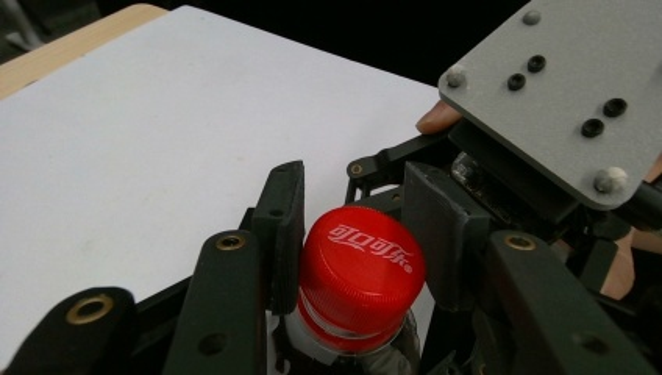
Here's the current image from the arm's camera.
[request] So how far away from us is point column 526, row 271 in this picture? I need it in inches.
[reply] approximately 2.6 in
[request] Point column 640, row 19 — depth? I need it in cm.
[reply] approximately 9.7 cm
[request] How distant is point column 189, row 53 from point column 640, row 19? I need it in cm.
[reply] approximately 46.8 cm
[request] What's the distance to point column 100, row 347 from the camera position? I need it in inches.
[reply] approximately 2.0 in
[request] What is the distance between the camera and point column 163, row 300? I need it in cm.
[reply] approximately 7.0 cm
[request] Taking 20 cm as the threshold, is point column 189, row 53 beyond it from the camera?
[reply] yep
